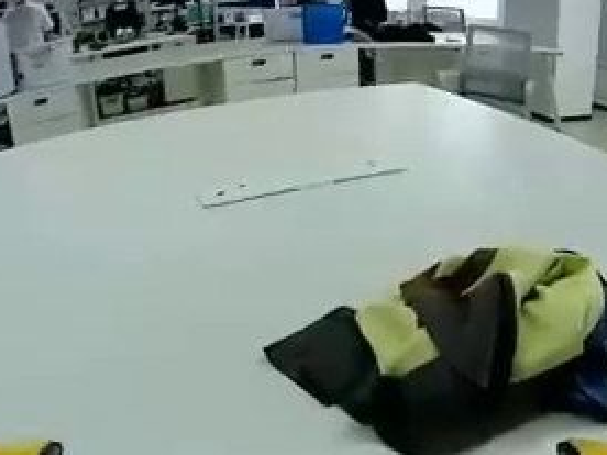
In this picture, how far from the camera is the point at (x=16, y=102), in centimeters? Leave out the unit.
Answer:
192.1
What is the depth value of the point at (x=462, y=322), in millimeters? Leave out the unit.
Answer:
282
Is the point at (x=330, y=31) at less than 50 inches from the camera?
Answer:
no
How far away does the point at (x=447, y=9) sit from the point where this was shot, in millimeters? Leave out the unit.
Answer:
4325
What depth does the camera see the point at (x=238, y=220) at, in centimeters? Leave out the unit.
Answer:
54.6
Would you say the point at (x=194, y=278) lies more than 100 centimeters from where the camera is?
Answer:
no
